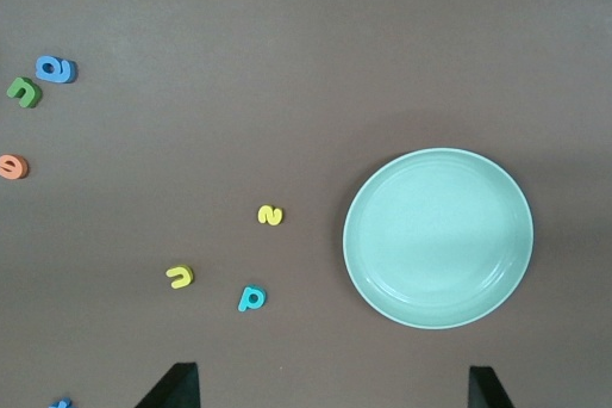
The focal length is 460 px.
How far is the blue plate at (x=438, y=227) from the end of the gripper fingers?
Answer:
34.8 centimeters.
